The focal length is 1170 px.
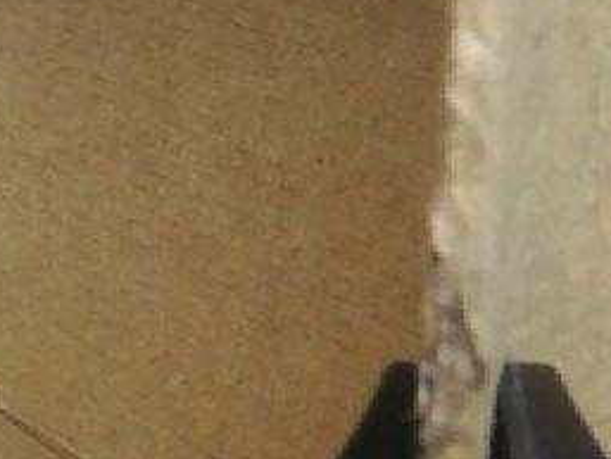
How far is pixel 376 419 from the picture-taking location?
10.6 centimetres

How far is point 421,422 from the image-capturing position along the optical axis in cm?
10.4

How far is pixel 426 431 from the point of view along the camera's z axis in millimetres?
102

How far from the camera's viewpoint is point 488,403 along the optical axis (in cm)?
10.4
